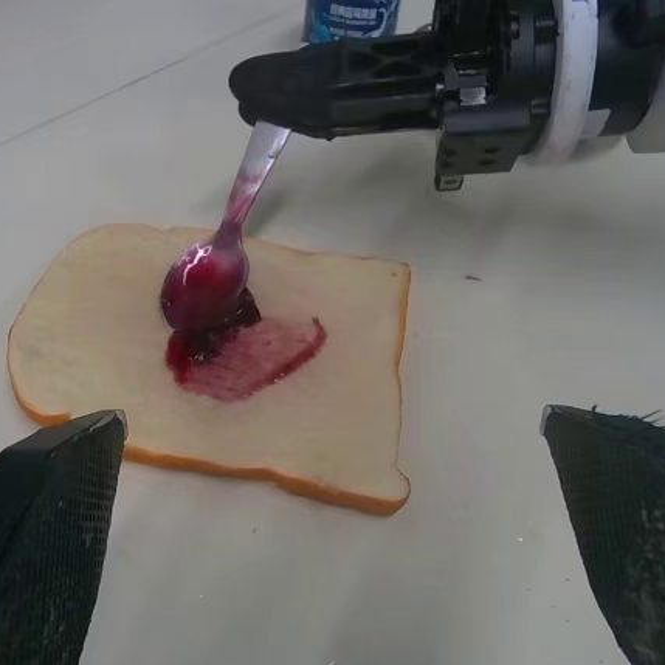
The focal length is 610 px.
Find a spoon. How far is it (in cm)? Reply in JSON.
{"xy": [205, 279], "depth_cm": 20.4}
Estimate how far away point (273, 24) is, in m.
0.42
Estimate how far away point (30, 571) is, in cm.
6.6
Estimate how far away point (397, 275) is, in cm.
24.6
